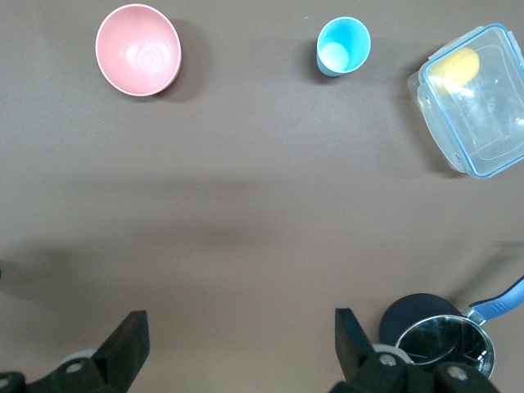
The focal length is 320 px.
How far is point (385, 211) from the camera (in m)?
0.570
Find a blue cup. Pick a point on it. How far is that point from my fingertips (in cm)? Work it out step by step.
Where the fingertips would meet: at (243, 313), depth ≈ 16.4 cm
Blue cup: at (345, 38), depth ≈ 49.9 cm
Forward = object depth − fingertip depth = 49.9 − 16.4 = 33.5 cm
Right of the fingertips ≈ 13.9 cm
Down from the fingertips ≈ -31.2 cm
Total distance = √(forward² + right² + down²) = √(33.5² + 13.9² + (-31.2)²) = 47.8 cm
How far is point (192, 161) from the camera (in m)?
0.567
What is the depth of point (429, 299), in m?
0.578
